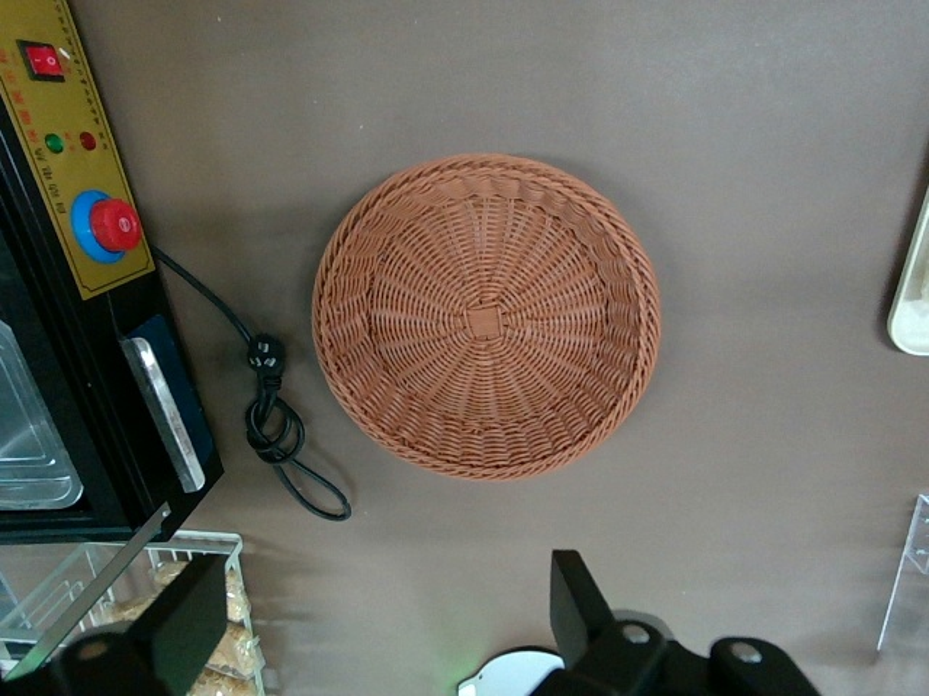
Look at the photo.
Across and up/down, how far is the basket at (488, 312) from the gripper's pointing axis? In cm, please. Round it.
Move 3 centimeters to the right and 3 centimeters up.
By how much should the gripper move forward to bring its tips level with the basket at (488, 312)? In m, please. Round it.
Approximately 0.35 meters.
